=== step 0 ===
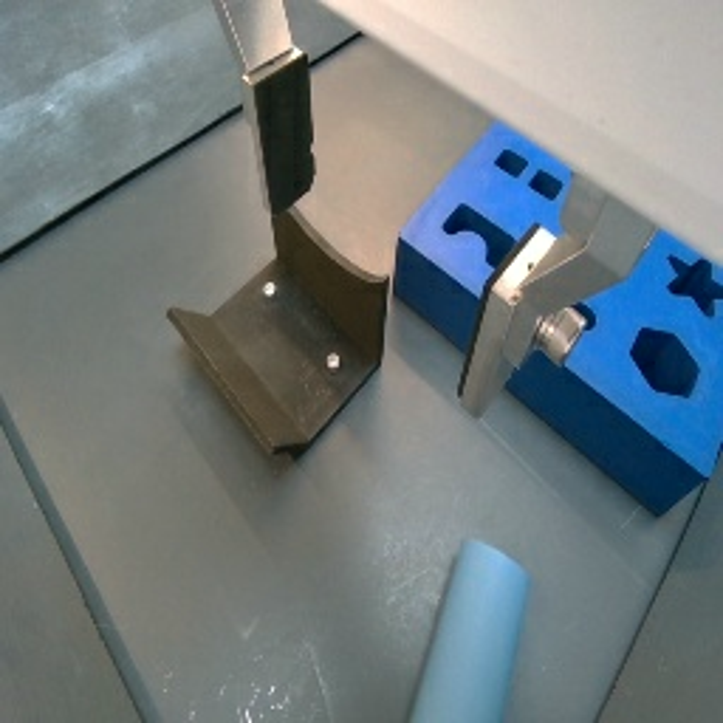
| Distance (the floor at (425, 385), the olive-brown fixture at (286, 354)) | 11 centimetres |
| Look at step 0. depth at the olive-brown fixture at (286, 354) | 34 centimetres |
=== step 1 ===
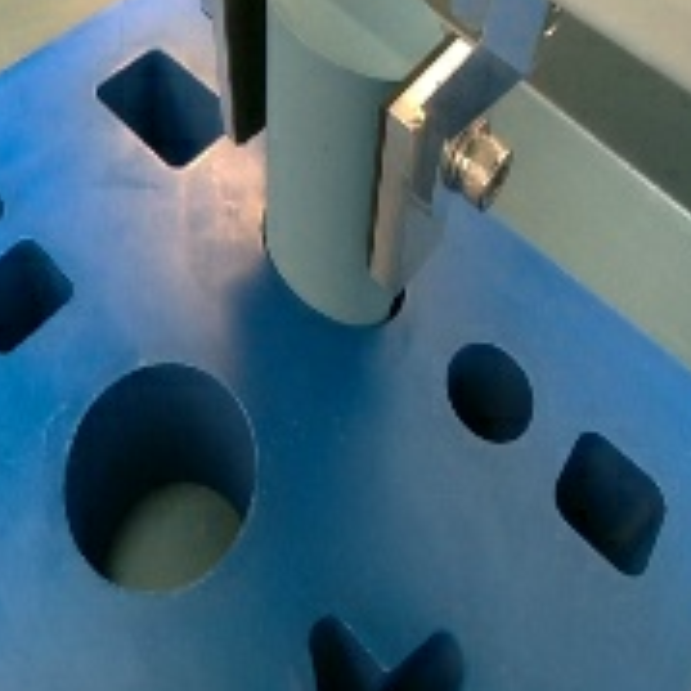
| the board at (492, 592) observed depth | 13 centimetres |
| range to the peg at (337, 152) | 12 centimetres |
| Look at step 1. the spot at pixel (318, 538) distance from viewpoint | 13 centimetres |
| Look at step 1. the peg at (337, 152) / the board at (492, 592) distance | 8 centimetres |
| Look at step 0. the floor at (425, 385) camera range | 33 centimetres |
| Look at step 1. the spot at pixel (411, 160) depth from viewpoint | 11 centimetres |
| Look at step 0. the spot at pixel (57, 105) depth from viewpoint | 40 centimetres |
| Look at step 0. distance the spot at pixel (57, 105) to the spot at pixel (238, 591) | 37 centimetres |
